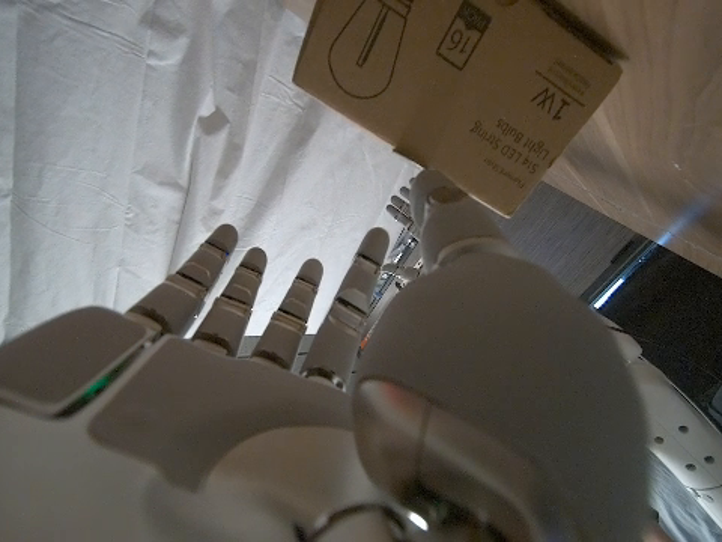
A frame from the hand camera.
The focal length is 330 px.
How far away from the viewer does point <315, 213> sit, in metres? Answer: 0.996 m
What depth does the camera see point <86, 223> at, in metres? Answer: 0.635 m
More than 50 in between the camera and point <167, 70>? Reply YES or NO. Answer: NO
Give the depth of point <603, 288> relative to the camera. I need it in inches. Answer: 72.5 in
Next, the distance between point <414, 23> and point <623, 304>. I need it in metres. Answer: 2.013 m
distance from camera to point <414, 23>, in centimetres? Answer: 17.3 cm
